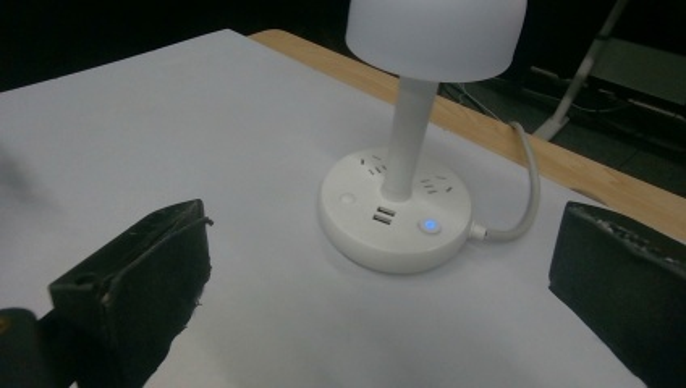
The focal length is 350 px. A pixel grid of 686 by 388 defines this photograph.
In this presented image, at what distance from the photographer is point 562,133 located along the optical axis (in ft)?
5.786

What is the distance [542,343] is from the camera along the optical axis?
0.729 ft

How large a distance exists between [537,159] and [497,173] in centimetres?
9.4

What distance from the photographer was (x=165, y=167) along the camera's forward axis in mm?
323

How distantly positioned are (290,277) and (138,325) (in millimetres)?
190

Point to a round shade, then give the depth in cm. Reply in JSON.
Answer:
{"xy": [436, 33], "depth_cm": 15.2}

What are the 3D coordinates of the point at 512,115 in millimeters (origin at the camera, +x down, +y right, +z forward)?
(-421, 913, 1886)

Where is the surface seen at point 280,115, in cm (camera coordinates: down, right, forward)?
(-8.7, -6.9, 39.4)

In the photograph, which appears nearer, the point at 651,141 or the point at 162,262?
the point at 162,262

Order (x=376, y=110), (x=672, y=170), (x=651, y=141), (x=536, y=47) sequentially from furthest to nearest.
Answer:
(x=536, y=47) > (x=651, y=141) > (x=672, y=170) > (x=376, y=110)

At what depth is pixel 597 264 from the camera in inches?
2.89

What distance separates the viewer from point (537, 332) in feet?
0.746

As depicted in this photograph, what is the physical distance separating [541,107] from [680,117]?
1.984 feet

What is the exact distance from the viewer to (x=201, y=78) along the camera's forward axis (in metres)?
0.447

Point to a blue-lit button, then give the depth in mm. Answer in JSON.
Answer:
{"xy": [432, 223], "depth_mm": 248}

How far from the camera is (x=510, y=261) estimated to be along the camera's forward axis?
267 mm

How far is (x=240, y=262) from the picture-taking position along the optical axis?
0.254 meters

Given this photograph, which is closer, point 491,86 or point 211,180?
point 211,180

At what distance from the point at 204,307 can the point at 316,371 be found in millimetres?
83
